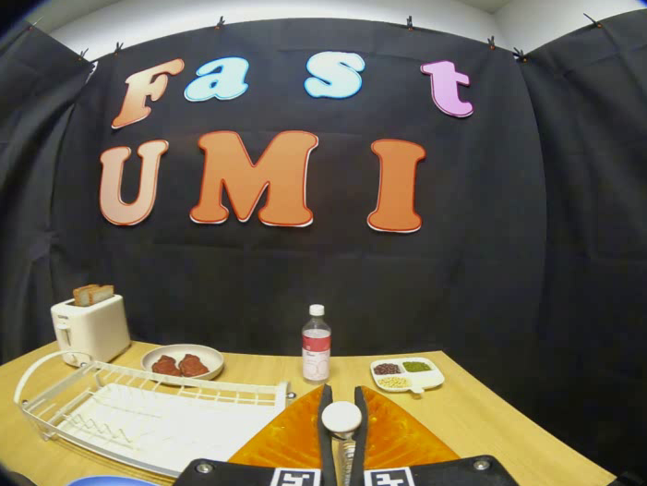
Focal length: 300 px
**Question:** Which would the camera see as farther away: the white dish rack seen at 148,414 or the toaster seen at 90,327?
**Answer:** The toaster.

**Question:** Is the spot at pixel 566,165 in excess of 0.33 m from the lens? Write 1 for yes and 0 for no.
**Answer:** 1

